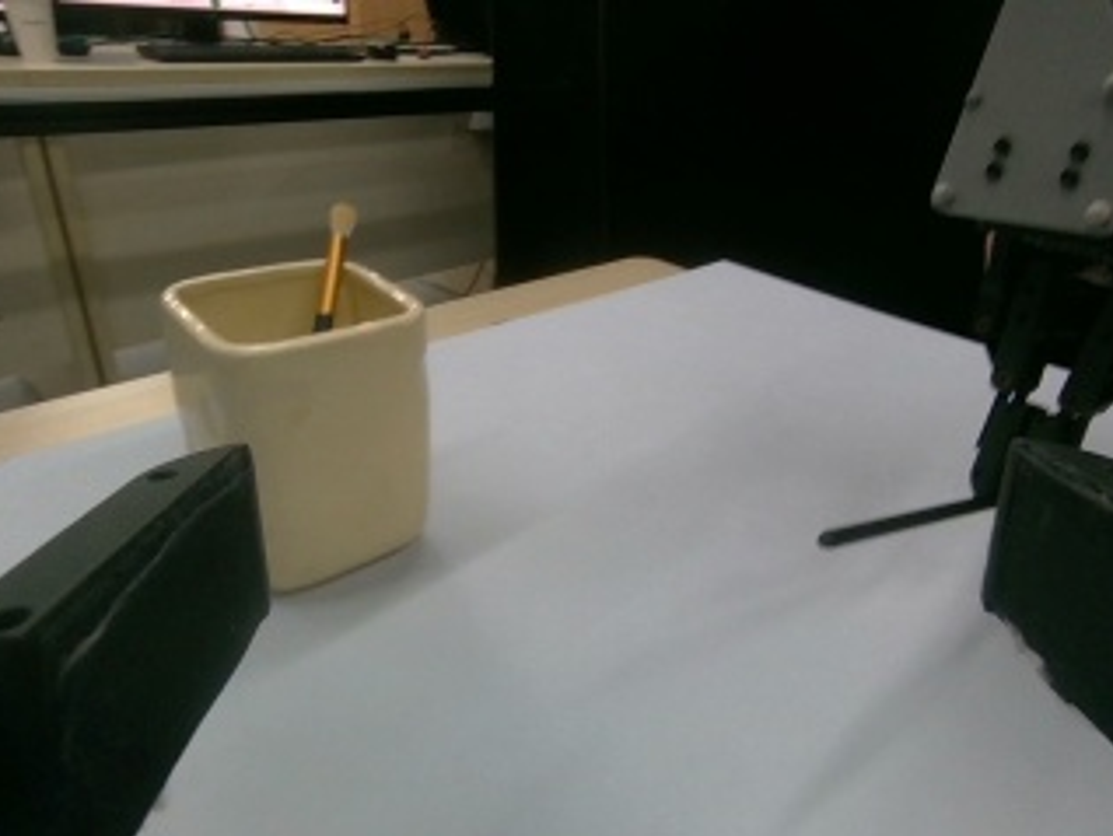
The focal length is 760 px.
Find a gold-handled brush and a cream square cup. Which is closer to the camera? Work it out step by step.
Gold-handled brush: pixel (334, 264), depth ~ 32.2 cm
Cream square cup: pixel (299, 421), depth ~ 26.4 cm
Compare the depths: 26.4 < 32.2
Answer: cream square cup
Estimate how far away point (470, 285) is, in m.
2.06
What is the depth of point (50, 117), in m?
0.89
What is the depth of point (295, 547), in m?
0.29
